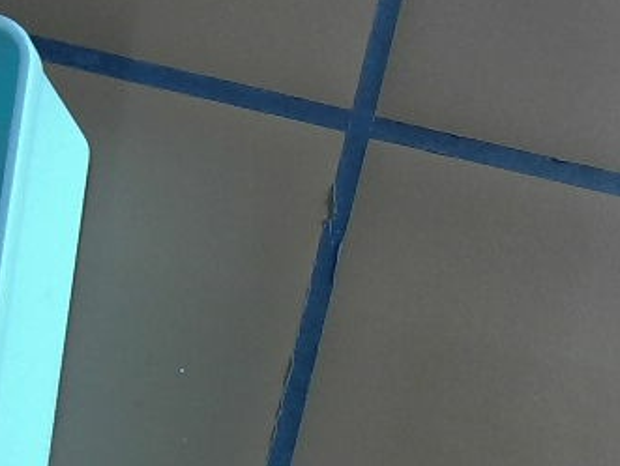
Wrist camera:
Give me the depth of point column 469, row 392. Tell me briefly. It's 366 mm away.
Quick one: depth of point column 579, row 446? Tell me briefly. Close to 361 mm.
How far is point column 225, row 38 from me, looking through this camera? Tell me briefly. It's about 391 mm away.
How much distance lies between point column 225, row 38 and point column 216, row 19, point to point? Tell me briefly. It comes to 9 mm.
Estimate the camera's range to point column 206, row 212. Tell me briefly. The camera is 379 mm from point column 206, row 212.
Guess how far point column 81, row 240 is from the lens. Tell me briefly. It's roughly 378 mm from the lens.
At what distance from the camera does point column 53, row 6 appear? Tell me briefly. I'd estimate 394 mm.
